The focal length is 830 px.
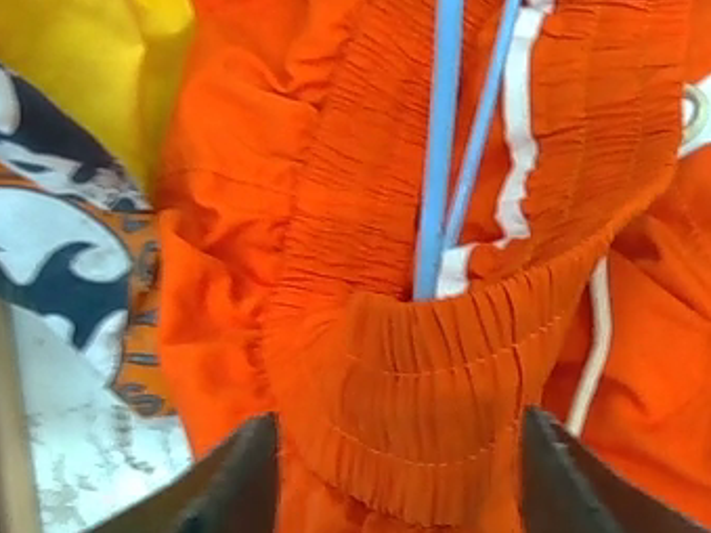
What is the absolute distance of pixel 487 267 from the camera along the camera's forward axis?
253 mm

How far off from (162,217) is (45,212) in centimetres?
6.7

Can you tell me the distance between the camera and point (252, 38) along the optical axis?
328 mm

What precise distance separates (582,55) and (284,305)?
4.93 inches

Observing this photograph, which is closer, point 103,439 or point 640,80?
point 640,80

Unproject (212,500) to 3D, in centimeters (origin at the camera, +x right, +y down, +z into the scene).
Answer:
(-1.8, 2.9, 10.2)

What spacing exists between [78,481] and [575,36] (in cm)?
30.5

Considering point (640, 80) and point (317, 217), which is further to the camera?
point (317, 217)

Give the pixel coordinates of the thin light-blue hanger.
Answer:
(451, 55)

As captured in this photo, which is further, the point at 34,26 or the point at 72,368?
the point at 72,368

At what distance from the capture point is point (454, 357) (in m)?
0.207

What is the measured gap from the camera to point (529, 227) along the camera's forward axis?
9.99 inches

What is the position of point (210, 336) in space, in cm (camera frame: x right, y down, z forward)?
(-4.8, 2.4, 27.7)

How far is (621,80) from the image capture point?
0.833ft

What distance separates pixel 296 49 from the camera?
323 millimetres

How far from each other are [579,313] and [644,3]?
10.0cm

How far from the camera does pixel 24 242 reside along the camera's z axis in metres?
0.344

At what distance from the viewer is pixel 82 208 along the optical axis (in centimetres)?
33.7
